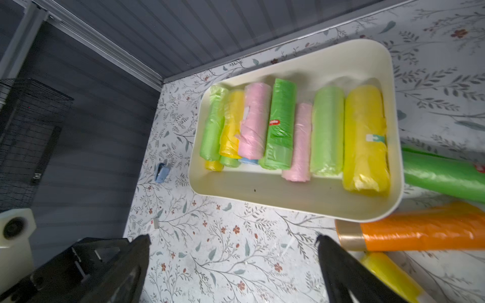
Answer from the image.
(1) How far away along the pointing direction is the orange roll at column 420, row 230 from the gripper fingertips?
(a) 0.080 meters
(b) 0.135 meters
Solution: a
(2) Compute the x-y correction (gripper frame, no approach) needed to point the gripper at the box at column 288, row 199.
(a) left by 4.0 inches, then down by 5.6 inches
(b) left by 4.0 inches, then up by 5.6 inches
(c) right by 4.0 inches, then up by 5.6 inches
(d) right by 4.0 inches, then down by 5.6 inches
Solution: d
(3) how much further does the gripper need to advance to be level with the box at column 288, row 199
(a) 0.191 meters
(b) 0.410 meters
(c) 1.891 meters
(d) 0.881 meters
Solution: a
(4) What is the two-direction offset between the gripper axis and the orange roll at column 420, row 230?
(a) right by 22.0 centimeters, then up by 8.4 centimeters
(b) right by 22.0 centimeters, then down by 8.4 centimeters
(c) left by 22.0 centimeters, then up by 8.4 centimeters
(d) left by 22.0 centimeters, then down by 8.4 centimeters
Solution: b
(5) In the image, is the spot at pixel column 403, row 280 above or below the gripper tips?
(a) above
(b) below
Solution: b
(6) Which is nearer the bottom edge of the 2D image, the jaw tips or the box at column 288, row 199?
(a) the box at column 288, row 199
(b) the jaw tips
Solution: b
